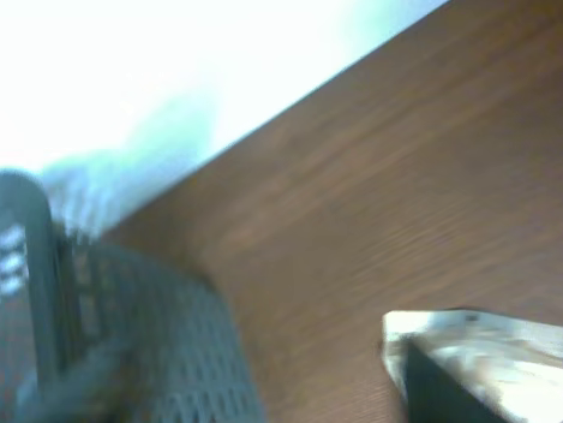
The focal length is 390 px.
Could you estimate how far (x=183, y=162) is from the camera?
53.2 centimetres

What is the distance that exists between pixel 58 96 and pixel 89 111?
3.3 centimetres

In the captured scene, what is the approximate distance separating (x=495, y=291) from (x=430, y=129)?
179mm

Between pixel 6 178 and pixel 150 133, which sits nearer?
pixel 6 178

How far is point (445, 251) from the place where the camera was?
0.39m

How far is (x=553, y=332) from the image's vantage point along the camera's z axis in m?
0.33

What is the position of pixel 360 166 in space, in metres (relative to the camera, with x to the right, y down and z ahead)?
(0.090, -0.052, 0.450)

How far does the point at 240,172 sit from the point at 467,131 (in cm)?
27.3

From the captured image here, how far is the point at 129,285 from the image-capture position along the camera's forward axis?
0.30m

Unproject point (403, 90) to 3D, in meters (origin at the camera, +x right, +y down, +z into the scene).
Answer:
(0.141, -0.139, 0.453)

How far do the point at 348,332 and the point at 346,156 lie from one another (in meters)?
0.20

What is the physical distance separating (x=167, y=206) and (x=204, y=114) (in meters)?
0.16

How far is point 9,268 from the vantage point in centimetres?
33.3

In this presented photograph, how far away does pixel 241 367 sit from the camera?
42.0cm

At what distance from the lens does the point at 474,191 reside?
391 millimetres

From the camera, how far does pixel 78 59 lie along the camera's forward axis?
35.2 centimetres

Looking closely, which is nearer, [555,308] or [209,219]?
[555,308]

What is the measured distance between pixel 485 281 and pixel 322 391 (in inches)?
7.55

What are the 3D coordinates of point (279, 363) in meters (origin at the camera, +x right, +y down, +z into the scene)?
(-0.003, 0.165, 0.425)

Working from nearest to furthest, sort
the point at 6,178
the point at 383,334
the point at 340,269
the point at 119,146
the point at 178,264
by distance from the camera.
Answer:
the point at 6,178 → the point at 383,334 → the point at 340,269 → the point at 119,146 → the point at 178,264

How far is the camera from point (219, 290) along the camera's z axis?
0.48 m

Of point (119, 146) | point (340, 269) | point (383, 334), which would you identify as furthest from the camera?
point (119, 146)
